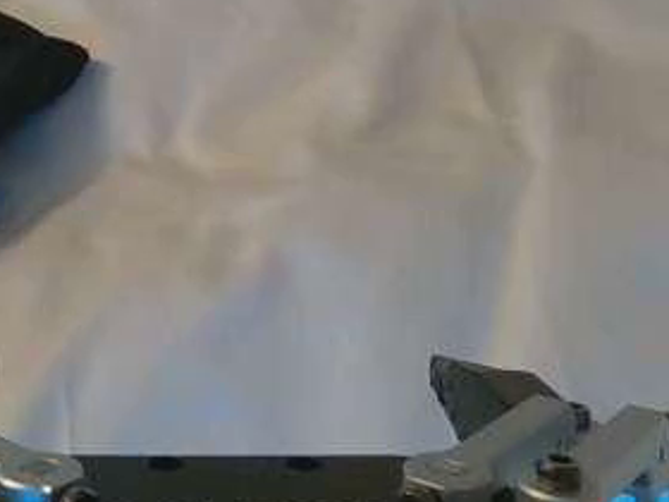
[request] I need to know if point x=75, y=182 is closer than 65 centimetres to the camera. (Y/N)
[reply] Y
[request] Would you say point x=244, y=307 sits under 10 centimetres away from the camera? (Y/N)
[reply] N
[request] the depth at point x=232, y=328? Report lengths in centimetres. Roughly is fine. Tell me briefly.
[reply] 30 centimetres or so.
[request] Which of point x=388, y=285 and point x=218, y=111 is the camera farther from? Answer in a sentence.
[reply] I'd go with point x=218, y=111.
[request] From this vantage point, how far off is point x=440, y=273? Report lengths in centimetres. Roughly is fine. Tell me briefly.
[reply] Around 30 centimetres.
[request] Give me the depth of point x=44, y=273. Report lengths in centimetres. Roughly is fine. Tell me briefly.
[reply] Around 34 centimetres.
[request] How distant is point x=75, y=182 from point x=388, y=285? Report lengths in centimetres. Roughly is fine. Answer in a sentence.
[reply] I get 17 centimetres.
